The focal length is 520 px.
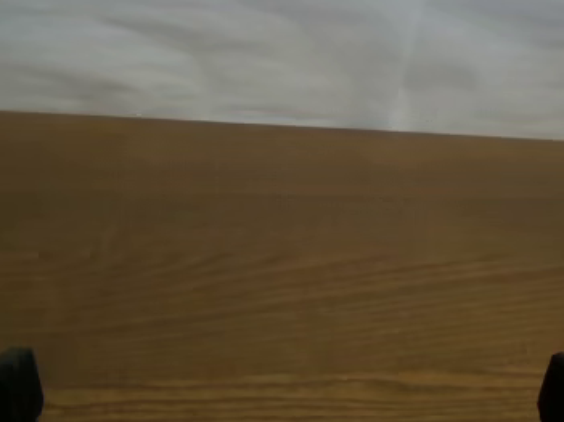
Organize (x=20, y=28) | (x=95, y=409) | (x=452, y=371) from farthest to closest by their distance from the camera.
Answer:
(x=20, y=28), (x=452, y=371), (x=95, y=409)

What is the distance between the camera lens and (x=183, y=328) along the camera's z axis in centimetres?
34.2

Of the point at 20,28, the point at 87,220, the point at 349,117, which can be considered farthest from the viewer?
the point at 349,117

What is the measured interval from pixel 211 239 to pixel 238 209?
0.05 metres

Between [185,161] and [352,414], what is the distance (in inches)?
12.58

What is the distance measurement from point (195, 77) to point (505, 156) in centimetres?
38.9

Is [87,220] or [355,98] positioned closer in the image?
[87,220]

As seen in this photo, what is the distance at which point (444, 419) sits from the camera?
30.5 centimetres

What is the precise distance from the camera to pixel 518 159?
0.63 m

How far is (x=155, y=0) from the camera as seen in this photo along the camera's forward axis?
54.7cm

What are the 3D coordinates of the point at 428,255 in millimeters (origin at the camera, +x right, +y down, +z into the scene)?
(125, 38, 442)

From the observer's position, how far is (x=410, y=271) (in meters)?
0.42

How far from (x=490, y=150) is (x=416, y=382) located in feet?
1.35

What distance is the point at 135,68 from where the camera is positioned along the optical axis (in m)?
0.58

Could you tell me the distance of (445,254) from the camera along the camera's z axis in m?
0.45

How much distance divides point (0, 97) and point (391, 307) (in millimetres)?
486

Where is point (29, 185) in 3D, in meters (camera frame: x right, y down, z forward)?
(-0.225, -0.023, 0.463)

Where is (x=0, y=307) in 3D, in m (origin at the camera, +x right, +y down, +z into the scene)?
(-0.182, 0.062, 0.339)

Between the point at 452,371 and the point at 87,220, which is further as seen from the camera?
the point at 87,220

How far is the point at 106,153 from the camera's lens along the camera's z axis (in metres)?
0.53

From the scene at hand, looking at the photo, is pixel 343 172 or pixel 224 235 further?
pixel 343 172

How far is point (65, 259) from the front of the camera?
0.39m

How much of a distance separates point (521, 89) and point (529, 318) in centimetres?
37.8
